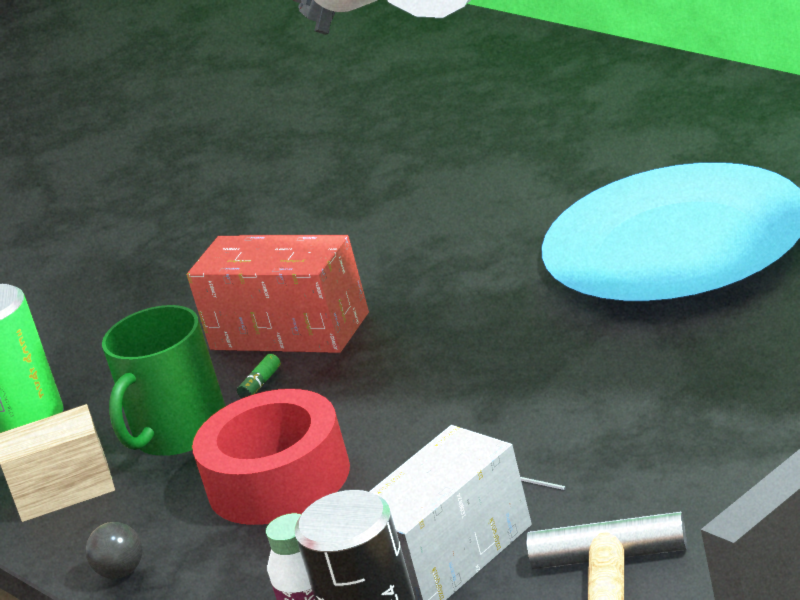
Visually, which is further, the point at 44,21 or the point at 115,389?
the point at 44,21

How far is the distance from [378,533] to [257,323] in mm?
495

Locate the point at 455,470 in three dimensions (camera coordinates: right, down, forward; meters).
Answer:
(0.040, 0.122, 1.673)

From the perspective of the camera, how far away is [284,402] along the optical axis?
1856mm

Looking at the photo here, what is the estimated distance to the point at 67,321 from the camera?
2.159m

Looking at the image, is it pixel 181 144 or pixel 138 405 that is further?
pixel 181 144

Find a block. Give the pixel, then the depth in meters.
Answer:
(54,463), 1.868 meters

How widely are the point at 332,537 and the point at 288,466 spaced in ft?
0.769

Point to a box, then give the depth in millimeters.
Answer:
[278,293], 1988 millimeters

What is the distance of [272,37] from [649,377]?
0.916 m

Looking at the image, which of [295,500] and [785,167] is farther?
[785,167]

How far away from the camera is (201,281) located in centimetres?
201.3

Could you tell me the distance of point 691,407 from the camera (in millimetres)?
1808

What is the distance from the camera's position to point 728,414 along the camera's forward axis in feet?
5.867

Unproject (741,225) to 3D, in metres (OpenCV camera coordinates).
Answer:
(0.294, -0.064, 2.023)

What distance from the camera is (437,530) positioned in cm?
164.6

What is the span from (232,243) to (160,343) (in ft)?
0.439

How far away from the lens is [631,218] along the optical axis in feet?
6.816

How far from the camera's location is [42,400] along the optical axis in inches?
78.04
